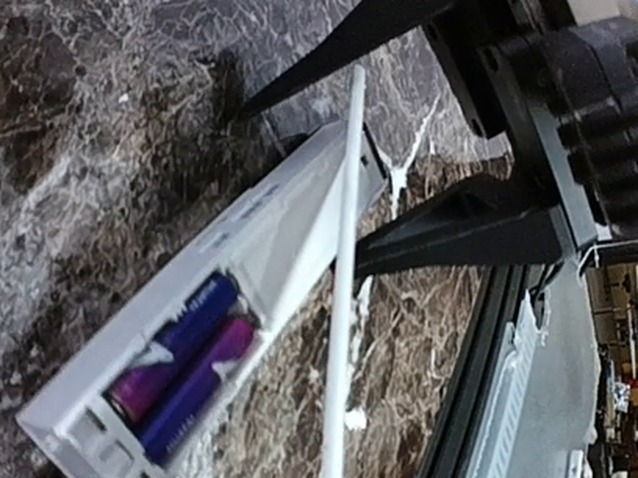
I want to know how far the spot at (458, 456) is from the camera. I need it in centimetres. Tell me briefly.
29.3 centimeters from the camera.
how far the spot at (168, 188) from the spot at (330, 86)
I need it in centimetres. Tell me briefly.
Around 10.5 centimeters, point to point.
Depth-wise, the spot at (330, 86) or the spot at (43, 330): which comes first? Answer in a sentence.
That's the spot at (43, 330).
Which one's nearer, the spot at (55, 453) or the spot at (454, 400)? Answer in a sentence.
It looks like the spot at (55, 453) is nearer.
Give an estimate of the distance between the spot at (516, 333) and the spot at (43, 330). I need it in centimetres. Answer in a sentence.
My estimate is 36.1 centimeters.
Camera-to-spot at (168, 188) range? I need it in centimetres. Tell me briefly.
14.5 centimeters or so.
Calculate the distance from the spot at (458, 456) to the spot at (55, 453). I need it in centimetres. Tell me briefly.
Around 25.8 centimeters, point to point.
